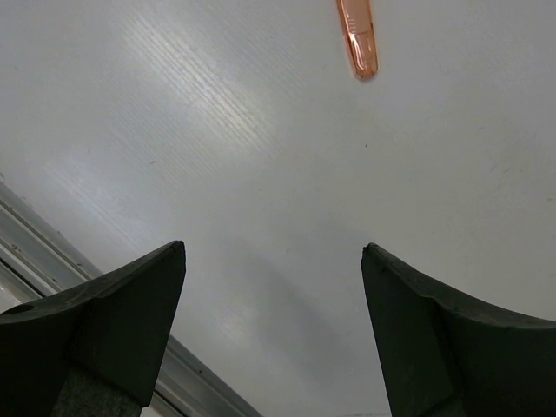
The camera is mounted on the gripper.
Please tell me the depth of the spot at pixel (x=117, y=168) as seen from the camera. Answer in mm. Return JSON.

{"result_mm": 307}

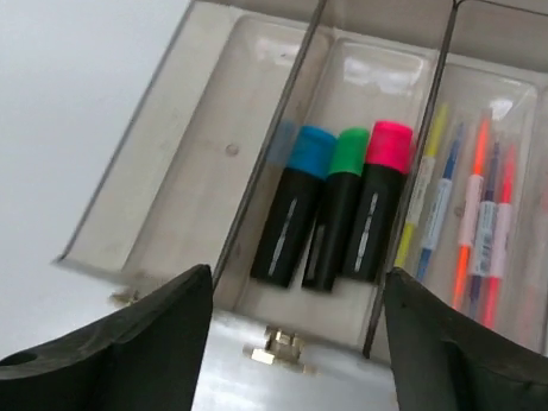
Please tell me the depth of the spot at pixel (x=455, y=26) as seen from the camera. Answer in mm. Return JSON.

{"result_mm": 295}

